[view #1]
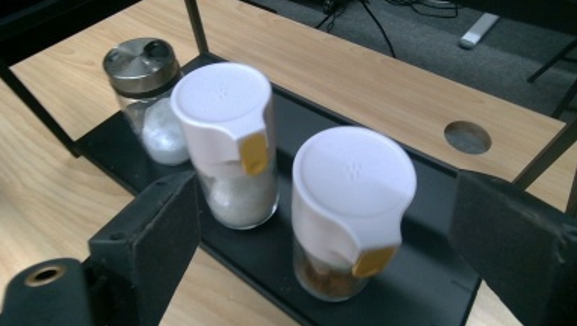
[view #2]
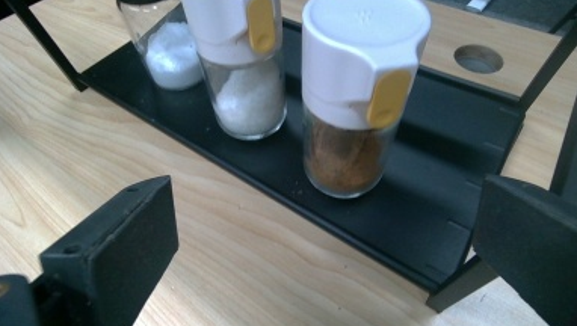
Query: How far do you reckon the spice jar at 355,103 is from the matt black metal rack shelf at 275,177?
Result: In the real scene, the spice jar at 355,103 and the matt black metal rack shelf at 275,177 are separated by 12cm, point to point.
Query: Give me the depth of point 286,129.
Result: The camera sees point 286,129 at a depth of 29cm.
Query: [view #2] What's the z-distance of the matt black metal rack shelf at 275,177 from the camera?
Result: Seen from the camera, the matt black metal rack shelf at 275,177 lies at a depth of 26cm.
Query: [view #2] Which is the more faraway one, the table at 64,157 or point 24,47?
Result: Comparing the table at 64,157 with point 24,47, the object at greater depth is point 24,47.
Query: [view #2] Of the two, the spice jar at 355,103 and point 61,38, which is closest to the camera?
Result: Of the two, the spice jar at 355,103 and point 61,38, the one nearest the camera is the spice jar at 355,103.
